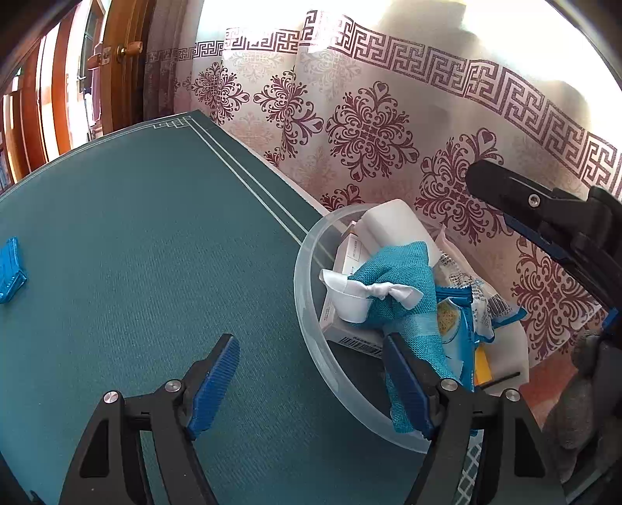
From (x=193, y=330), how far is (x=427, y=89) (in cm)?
31.7

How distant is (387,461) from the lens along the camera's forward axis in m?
0.111

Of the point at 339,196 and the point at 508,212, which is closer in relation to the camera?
the point at 508,212

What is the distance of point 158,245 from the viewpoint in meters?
0.174

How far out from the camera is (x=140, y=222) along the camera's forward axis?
0.184 metres

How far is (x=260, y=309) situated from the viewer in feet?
0.532

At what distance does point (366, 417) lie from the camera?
0.326 feet

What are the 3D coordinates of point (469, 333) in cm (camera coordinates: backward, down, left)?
(-11.3, 3.5, -9.0)

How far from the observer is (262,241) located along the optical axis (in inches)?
7.97

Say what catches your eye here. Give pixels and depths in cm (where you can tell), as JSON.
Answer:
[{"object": "blue packet", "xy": [10, 270]}, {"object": "clear bowl", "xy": [307, 269]}, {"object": "teal pouch", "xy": [421, 330], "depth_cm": 10.8}]

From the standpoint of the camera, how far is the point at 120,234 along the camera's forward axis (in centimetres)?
16.9

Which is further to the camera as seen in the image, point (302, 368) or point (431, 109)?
point (431, 109)

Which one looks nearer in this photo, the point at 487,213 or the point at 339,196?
the point at 487,213

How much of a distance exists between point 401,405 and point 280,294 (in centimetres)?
11.3

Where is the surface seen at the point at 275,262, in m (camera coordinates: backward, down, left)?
(-0.192, -0.009, 0.030)

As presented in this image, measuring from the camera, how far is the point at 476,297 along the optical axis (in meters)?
0.137

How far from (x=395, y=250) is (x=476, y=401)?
88mm

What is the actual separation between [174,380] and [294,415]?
7.8cm
